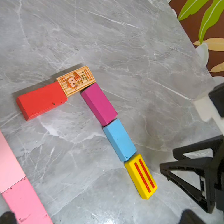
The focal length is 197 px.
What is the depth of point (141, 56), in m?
0.411
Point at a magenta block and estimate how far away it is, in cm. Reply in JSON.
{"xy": [99, 104], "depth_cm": 30.2}
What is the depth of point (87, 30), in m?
0.356
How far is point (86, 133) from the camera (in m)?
0.293
